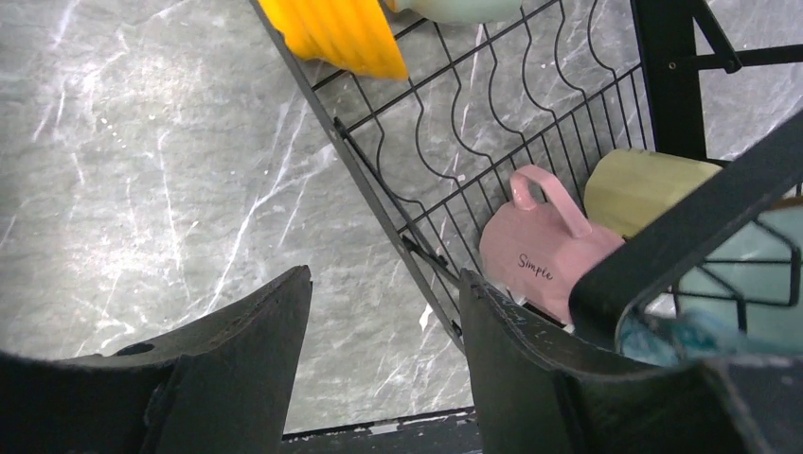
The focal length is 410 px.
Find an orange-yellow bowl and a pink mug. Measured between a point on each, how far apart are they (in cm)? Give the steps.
Orange-yellow bowl: pixel (335, 30), depth ~ 19.7 cm
Pink mug: pixel (542, 245), depth ~ 30.1 cm
Gap across the image ~ 17.3 cm
Depth gap = 30.1 - 19.7 = 10.4 cm
Distance = sqrt(gap across the image**2 + depth gap**2) = sqrt(17.3**2 + 10.4**2) = 20.2 cm
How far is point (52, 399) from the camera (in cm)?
4.3
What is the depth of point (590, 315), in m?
0.11
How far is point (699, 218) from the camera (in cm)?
11.4
